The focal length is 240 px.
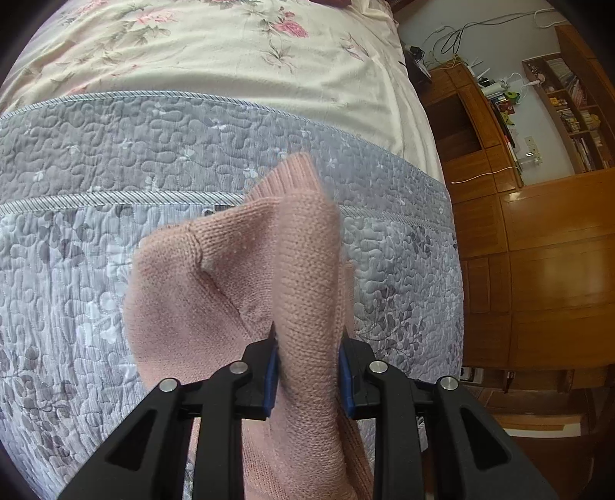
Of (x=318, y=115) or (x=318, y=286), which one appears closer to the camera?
(x=318, y=286)

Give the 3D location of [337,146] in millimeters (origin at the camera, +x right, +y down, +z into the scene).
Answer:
(51, -193, 362)

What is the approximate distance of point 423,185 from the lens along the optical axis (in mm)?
515

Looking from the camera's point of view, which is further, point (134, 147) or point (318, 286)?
point (134, 147)

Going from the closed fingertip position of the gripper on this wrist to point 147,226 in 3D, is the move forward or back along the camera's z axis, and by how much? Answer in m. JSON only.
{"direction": "forward", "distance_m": 0.088}

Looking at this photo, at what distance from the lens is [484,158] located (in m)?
1.116

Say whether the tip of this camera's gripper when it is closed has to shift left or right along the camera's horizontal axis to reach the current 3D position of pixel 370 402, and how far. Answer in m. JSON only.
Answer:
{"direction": "right", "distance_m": 0.021}

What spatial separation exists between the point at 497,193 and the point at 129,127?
5.529 feet

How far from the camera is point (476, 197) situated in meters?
1.205

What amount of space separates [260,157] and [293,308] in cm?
26.7

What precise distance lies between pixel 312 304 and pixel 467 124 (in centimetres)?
204.4

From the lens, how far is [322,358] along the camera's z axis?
0.087 m

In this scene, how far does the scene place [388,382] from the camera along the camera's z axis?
0.068 metres

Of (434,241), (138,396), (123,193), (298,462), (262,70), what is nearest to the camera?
(298,462)

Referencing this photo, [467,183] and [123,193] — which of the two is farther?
[467,183]

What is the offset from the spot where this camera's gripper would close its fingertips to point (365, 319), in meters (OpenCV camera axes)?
(0.088, 0.052, 0.208)

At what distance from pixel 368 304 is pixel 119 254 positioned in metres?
0.337

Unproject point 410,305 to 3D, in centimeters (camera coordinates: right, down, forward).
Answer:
(19.6, 8.2, 41.4)

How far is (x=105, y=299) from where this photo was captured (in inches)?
7.08

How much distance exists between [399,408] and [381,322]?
0.318 metres

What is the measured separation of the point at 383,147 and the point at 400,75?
0.522m

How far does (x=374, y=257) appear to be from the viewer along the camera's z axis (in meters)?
0.361

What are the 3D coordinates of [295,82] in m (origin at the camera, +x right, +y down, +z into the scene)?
(-0.021, -0.314, 0.328)

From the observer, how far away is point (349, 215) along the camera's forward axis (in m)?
0.353

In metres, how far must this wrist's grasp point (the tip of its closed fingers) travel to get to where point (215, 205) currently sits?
0.196

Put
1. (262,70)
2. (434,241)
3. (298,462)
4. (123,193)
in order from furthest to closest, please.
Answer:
(434,241) > (262,70) > (123,193) > (298,462)

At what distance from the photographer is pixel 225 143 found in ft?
0.893
